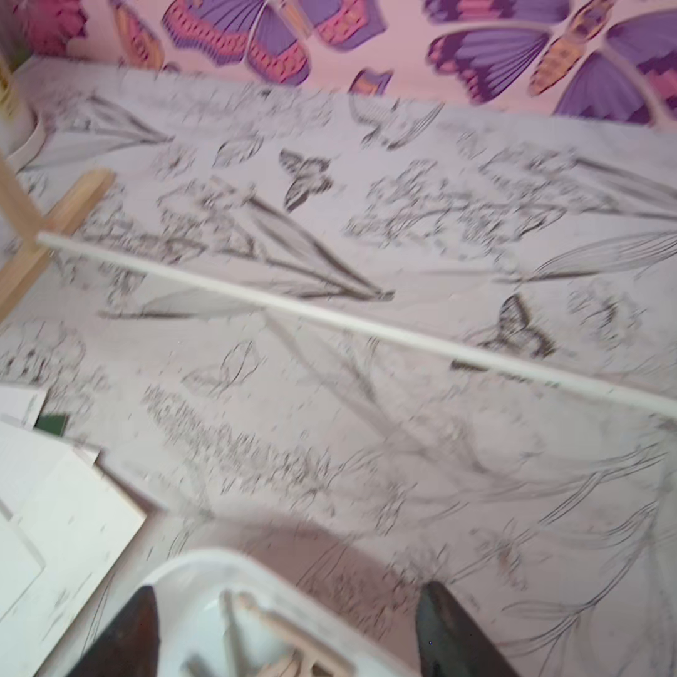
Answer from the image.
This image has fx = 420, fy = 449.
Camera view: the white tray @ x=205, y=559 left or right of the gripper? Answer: left
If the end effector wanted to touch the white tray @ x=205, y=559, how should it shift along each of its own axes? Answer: left 1.8 inches, down 3.7 inches, forward 3.7 inches
